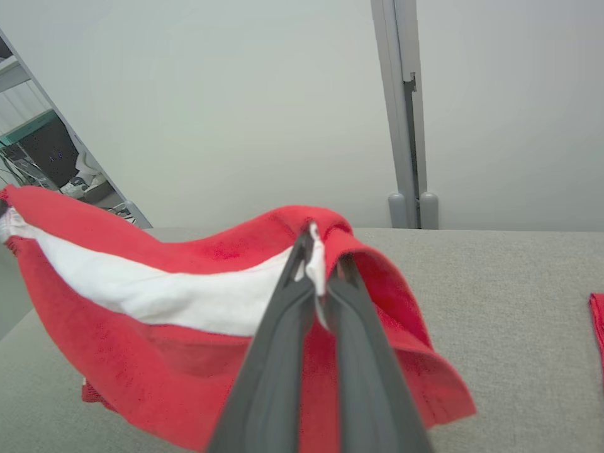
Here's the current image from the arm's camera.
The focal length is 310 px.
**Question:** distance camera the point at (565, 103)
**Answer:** approx. 46.4cm

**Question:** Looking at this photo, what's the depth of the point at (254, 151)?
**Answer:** approx. 78.5cm

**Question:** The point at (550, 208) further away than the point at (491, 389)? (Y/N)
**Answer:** Y

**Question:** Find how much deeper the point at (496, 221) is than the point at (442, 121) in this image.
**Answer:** approx. 8.7cm

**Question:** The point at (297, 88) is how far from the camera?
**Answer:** approx. 63.2cm

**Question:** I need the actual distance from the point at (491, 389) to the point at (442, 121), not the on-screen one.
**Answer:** approx. 47.5cm

